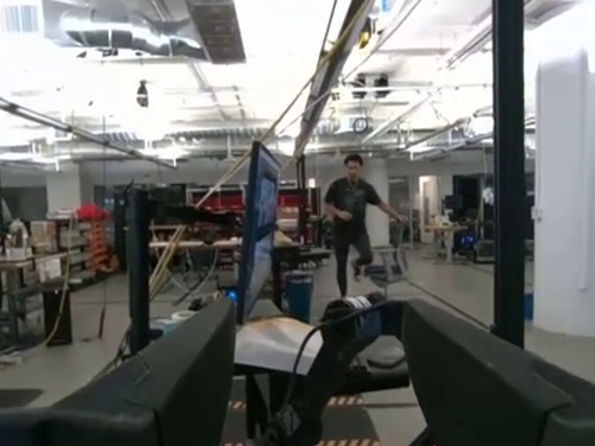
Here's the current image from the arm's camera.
The camera sees the spot at column 509, row 127 at a depth of 0.70 metres.
The camera sees the spot at column 102, row 332 at a depth of 4.33 metres.
The distance from the camera to the spot at column 577, row 22 is 3.69 metres.
Ranking the spot at column 149, row 25 and the spot at column 135, row 147 by depth, the farther comes out as the spot at column 135, row 147.
The distance separating the spot at column 577, row 22 and the spot at column 149, row 25 is roughly 3.41 metres.
From the viewpoint of this photo, the spot at column 428, row 311 is 0.10 metres away.
